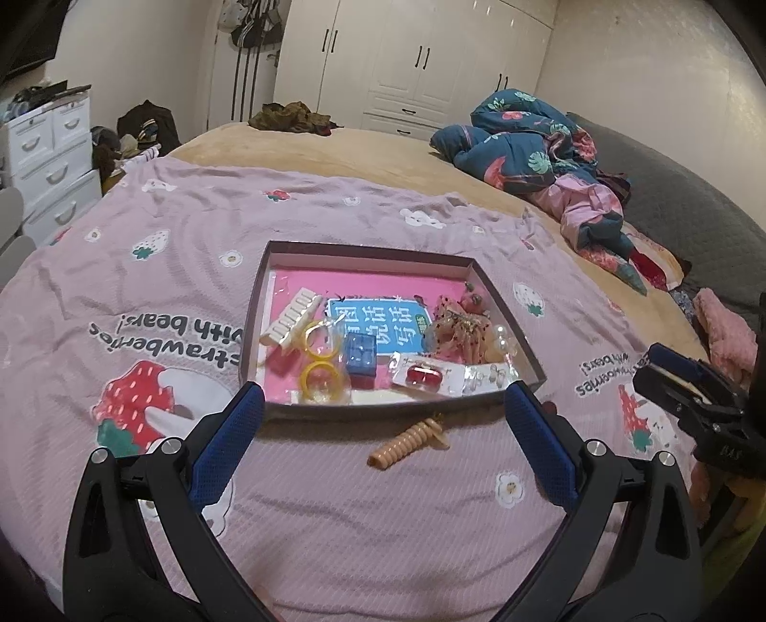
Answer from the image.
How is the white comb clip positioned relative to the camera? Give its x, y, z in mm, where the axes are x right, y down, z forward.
(-86, 14, 265)
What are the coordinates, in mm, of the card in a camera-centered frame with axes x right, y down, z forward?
(40, 68, 273)
